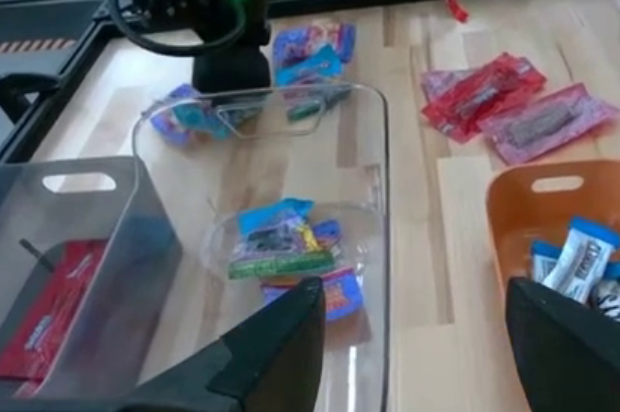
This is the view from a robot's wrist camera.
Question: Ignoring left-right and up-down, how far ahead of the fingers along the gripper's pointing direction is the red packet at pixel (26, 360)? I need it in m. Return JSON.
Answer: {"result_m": 0.175}

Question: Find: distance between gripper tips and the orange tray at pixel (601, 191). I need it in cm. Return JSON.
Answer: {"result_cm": 26.0}

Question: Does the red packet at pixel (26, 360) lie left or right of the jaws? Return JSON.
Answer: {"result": "left"}

